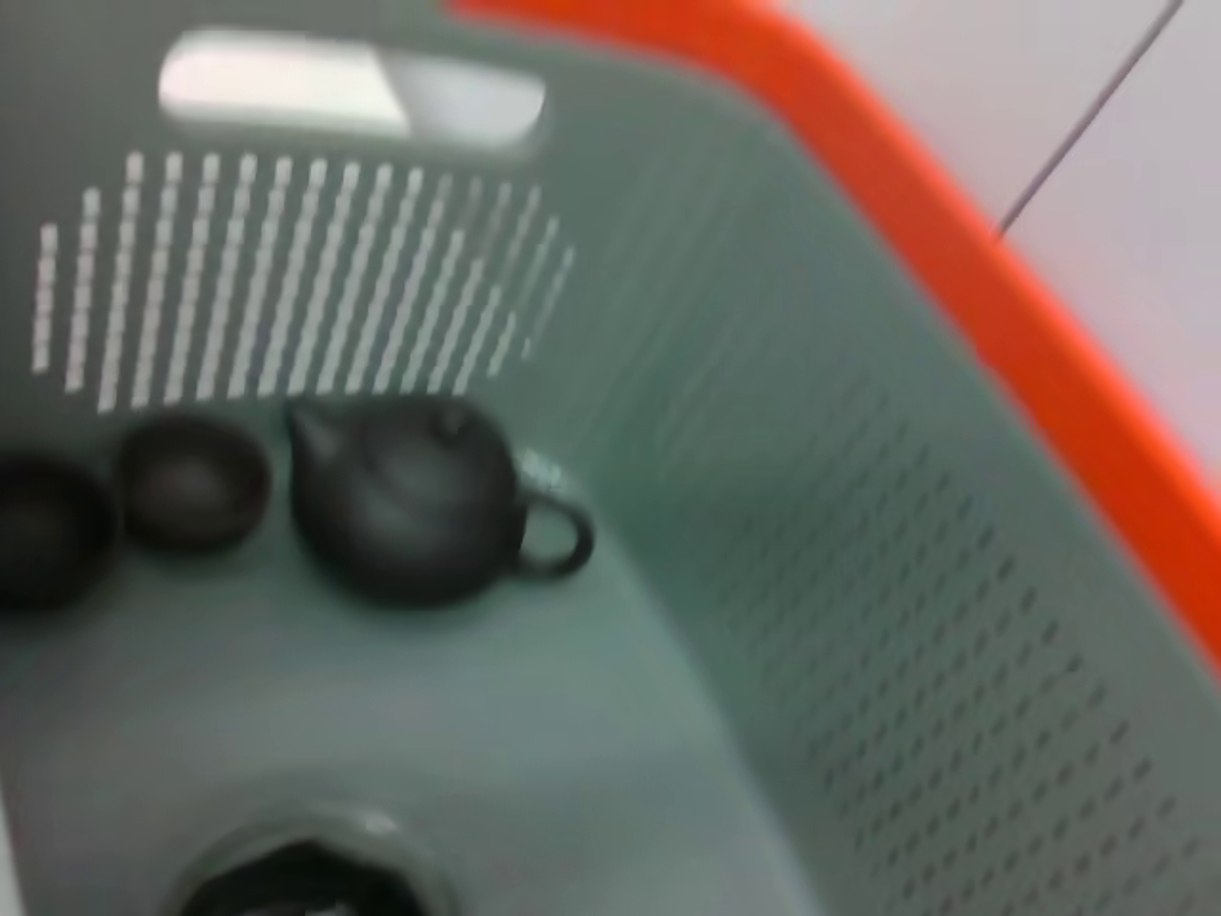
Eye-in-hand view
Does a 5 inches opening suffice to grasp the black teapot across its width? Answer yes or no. yes
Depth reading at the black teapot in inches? 14.3
